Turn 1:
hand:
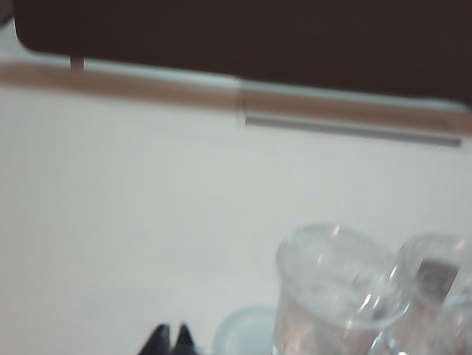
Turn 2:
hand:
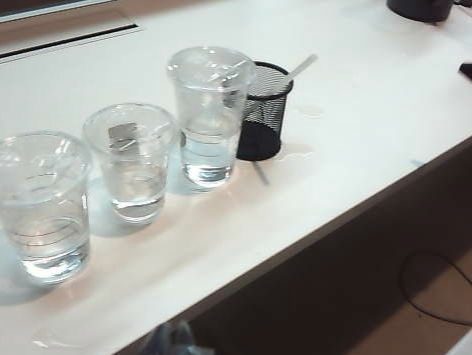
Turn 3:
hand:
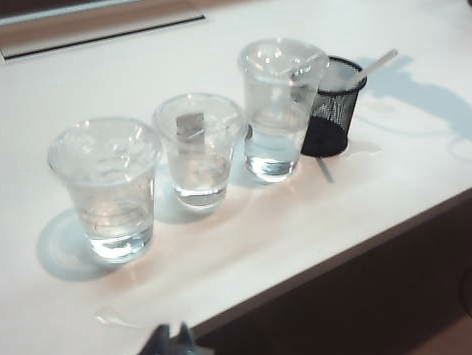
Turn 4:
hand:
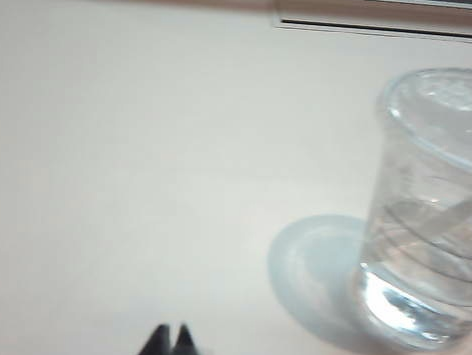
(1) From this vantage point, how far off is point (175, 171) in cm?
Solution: 34.1 cm.
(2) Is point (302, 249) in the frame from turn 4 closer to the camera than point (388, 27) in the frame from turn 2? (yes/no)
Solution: Yes.
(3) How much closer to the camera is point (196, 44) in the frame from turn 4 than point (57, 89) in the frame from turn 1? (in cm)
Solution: 22.6 cm.
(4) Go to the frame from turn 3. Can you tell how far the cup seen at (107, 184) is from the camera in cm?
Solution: 35.9 cm.
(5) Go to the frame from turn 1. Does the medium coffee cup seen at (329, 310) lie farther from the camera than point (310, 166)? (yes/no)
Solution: No.
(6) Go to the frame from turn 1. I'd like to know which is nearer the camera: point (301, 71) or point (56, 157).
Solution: Point (56, 157).
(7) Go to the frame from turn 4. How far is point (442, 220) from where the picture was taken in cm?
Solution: 18.6 cm.
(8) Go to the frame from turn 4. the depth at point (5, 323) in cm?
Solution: 23.2 cm.
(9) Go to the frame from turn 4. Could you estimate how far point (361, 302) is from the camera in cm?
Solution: 25.2 cm.
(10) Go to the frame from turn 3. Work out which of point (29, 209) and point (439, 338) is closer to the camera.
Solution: Point (29, 209).
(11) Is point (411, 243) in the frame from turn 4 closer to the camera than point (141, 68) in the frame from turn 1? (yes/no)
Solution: Yes.
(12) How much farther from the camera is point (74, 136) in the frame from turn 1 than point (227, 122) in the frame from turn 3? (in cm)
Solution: 19.3 cm.
